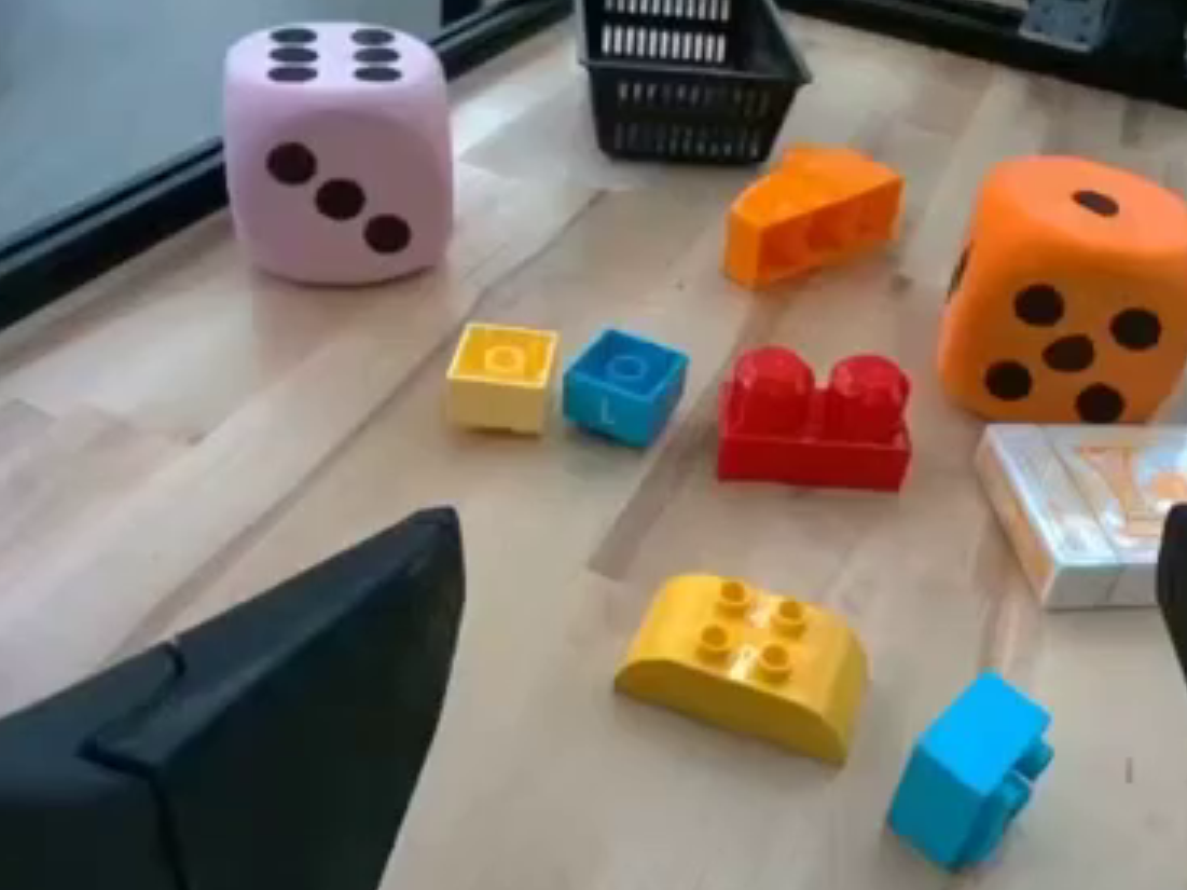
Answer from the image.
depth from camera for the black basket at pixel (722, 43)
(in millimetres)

about 632 mm

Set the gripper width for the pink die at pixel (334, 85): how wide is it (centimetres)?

about 7.7 cm

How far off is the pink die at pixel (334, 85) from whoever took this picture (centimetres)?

about 37.2 cm

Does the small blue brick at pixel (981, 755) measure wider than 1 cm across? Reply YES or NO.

YES

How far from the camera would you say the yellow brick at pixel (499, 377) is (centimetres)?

about 34.4 cm

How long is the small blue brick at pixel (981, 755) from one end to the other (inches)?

about 1.7 in

